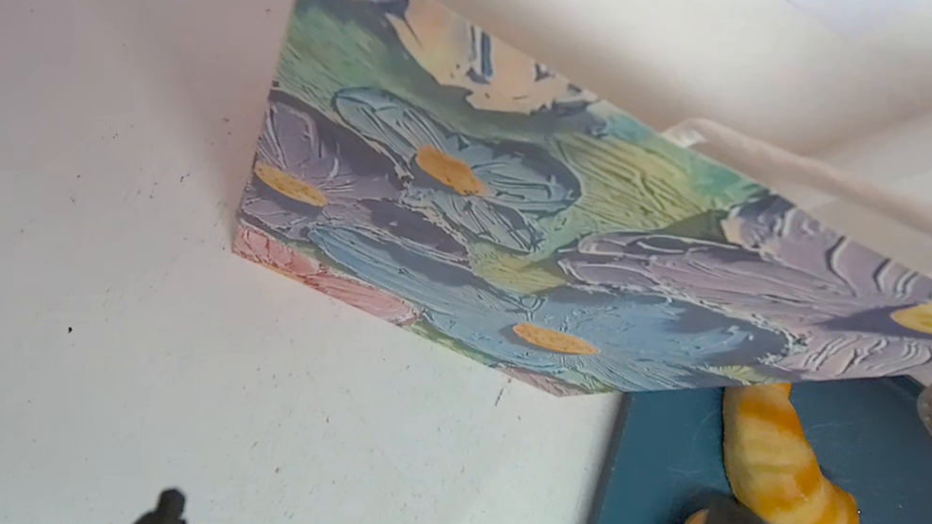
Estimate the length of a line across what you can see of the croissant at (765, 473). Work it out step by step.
Real size ≈ 5.2 cm
Endpoints: (733, 492), (812, 448)
Size in the image = √((812 - 733)² + (492 - 448)²) = 90 px
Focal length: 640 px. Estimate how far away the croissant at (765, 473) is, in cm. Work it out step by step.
Depth = focal length × real size / size in the image = 640 × 5.2 / 90 = 37.0 cm
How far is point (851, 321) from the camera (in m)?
0.162
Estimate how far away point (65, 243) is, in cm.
31.1
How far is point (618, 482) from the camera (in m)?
0.376
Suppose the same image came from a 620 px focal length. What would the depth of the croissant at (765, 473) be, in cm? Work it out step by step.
Depth = focal length × real size / size in the image = 620 × 5.2 / 90 = 35.8 cm
